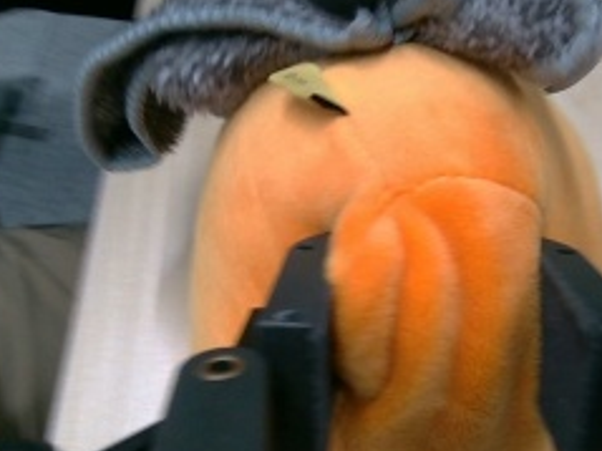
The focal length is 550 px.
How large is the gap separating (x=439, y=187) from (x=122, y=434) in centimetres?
13.9

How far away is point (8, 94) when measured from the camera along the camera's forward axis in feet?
4.48

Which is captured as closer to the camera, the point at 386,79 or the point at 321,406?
the point at 321,406

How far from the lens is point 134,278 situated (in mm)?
218

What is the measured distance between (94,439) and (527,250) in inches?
5.88

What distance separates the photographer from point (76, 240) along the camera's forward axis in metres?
0.35

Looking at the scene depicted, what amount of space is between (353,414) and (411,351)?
0.01 metres

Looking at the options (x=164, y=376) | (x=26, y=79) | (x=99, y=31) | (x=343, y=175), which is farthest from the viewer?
(x=99, y=31)

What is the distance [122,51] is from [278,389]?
10.6 centimetres

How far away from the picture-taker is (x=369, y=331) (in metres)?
0.08

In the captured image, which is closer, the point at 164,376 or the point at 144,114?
the point at 144,114

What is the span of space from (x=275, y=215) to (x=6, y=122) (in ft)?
4.62

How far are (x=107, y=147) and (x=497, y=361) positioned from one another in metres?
0.13

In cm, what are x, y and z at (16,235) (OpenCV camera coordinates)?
(-16.5, 0.6, 34.4)

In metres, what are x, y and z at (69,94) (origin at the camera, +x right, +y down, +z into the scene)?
(-0.545, -0.312, 1.394)

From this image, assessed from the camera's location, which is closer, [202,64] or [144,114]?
[202,64]

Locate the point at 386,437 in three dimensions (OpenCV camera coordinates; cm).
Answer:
(1.4, 3.3, 8.5)

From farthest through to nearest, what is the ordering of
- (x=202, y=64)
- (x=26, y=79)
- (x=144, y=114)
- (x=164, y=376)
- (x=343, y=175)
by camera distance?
(x=26, y=79)
(x=164, y=376)
(x=144, y=114)
(x=202, y=64)
(x=343, y=175)

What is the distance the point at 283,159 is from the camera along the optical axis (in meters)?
0.11

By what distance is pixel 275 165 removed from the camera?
0.10m

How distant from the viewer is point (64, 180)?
1206 mm

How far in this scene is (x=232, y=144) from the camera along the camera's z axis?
12.9 centimetres

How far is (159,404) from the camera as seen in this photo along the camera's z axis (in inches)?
7.25
